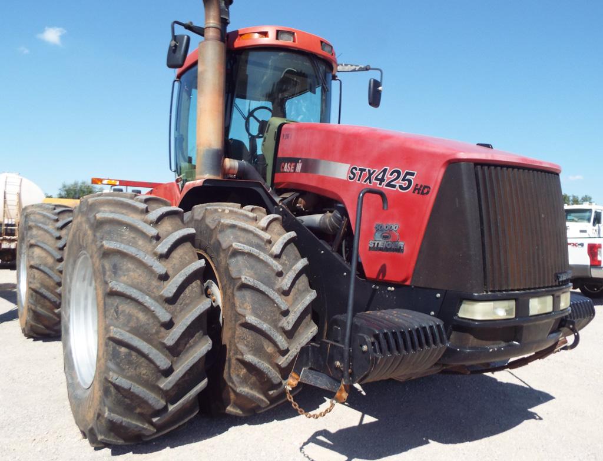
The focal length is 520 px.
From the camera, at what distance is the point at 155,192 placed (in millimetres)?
5059

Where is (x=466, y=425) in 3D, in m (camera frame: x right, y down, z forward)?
(1.10, 1.30, 3.43)

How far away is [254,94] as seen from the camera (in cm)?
414

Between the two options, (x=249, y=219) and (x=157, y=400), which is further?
(x=249, y=219)

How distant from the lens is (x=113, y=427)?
265 centimetres

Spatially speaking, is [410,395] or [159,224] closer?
[159,224]

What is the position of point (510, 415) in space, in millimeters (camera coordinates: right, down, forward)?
(1485, 1315, 3678)

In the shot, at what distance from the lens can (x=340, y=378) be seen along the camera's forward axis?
8.36 feet

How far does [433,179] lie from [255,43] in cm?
205

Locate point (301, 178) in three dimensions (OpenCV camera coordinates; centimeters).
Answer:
(0, -37, 361)

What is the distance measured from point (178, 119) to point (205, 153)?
4.35 feet

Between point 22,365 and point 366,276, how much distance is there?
336 cm

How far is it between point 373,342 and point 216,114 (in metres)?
2.24

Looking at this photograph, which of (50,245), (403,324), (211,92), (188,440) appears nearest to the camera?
(403,324)

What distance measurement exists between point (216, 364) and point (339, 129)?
168cm

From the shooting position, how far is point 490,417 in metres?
3.61

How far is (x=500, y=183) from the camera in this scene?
2809 mm

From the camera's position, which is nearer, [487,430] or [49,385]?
[487,430]

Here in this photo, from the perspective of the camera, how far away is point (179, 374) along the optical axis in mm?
2666

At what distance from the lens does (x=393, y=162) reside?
9.66ft

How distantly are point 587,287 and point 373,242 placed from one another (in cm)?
1045

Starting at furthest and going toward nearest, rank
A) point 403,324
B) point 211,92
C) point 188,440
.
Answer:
point 211,92 → point 188,440 → point 403,324

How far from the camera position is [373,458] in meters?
2.84
